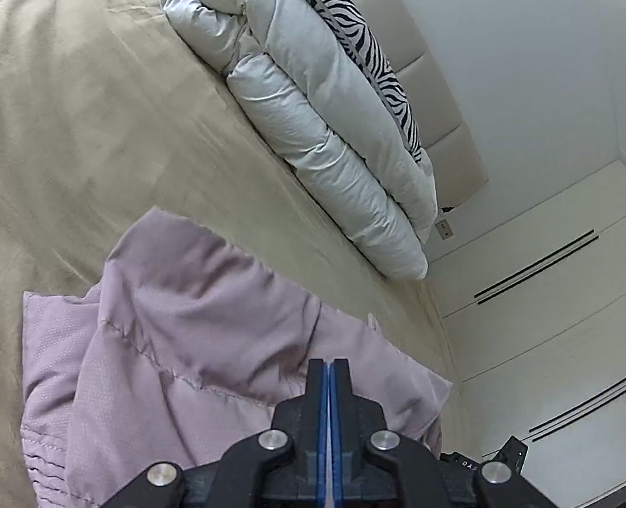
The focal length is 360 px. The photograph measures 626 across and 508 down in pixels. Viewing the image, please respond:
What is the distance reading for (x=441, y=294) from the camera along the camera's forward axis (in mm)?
2319

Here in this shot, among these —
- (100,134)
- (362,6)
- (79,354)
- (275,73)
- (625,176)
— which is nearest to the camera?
(79,354)

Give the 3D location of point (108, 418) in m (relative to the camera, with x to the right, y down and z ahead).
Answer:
(-0.081, 0.063, 0.114)

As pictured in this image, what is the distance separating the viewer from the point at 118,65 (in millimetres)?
356

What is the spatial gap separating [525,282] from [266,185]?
1997 mm

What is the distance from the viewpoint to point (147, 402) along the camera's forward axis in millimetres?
134

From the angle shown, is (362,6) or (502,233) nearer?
(362,6)

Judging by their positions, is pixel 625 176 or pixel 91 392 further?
pixel 625 176

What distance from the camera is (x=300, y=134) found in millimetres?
723

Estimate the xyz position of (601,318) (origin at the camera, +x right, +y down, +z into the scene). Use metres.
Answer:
(1.624, 0.339, 1.528)

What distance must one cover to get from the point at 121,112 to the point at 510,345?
2.124m

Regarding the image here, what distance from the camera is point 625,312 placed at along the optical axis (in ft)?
4.719

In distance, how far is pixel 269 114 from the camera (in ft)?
2.276

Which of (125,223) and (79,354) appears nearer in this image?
(79,354)

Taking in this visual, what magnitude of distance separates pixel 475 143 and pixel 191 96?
1819 millimetres

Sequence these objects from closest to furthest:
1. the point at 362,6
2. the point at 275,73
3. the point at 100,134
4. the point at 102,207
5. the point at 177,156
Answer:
1. the point at 102,207
2. the point at 100,134
3. the point at 177,156
4. the point at 275,73
5. the point at 362,6

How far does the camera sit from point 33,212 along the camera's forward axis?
0.191 metres

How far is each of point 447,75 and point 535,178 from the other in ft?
3.333

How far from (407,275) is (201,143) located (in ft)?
2.252

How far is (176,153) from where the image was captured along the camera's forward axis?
1.311 ft

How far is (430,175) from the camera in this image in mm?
1019

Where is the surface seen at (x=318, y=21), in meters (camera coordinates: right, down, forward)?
(0.007, -0.477, 0.627)

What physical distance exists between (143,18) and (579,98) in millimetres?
2371
